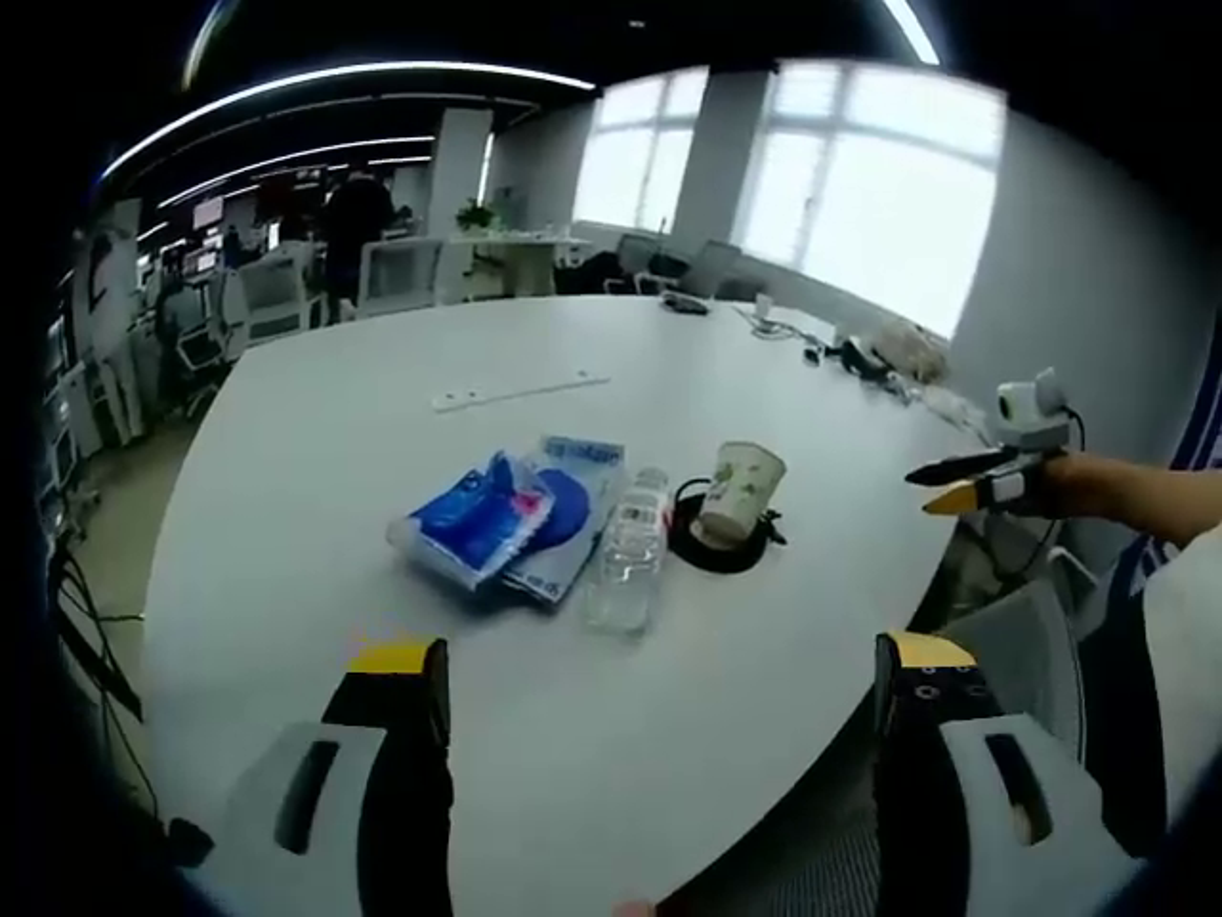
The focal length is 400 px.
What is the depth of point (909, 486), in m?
0.574
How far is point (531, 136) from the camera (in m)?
4.052
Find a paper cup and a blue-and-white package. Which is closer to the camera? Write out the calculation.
Paper cup: at (749, 472), depth ~ 37.5 cm
Blue-and-white package: at (468, 530), depth ~ 28.7 cm
Compare the depths: 28.7 < 37.5
Closer to the camera: blue-and-white package
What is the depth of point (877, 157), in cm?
161.3
